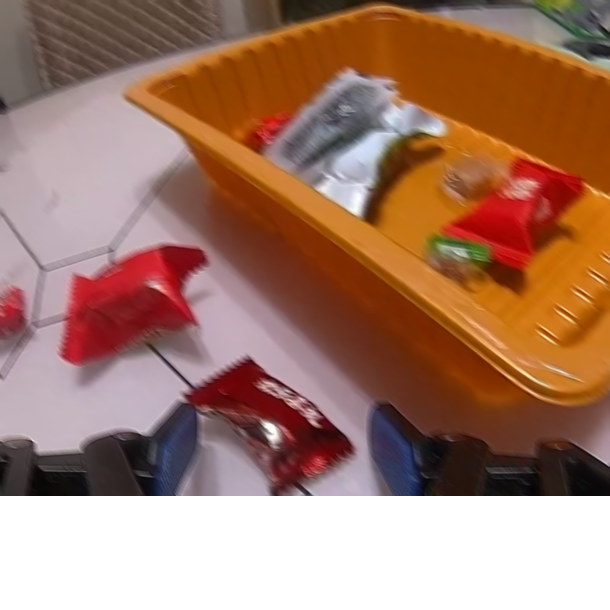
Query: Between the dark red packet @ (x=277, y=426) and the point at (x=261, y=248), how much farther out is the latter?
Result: about 93 mm
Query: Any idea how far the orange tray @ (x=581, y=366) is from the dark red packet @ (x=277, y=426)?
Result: about 98 mm
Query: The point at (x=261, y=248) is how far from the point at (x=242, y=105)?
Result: about 108 mm
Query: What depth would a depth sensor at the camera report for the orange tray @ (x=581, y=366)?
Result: about 101 mm
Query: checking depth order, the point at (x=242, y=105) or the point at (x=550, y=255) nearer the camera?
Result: the point at (x=550, y=255)
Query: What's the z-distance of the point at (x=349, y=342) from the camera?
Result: about 198 mm
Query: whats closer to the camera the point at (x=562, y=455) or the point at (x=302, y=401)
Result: the point at (x=562, y=455)
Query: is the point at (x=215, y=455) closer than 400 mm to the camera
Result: yes
